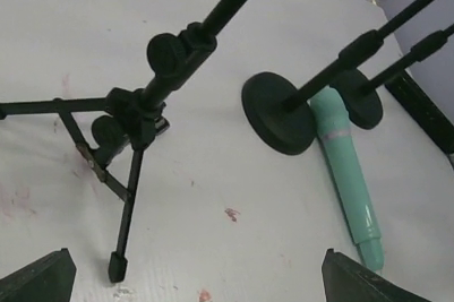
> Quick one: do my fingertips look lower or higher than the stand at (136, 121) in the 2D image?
lower
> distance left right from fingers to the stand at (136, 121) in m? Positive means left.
0.044
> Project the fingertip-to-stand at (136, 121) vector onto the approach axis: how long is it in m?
0.143
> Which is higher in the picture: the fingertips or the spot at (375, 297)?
the fingertips
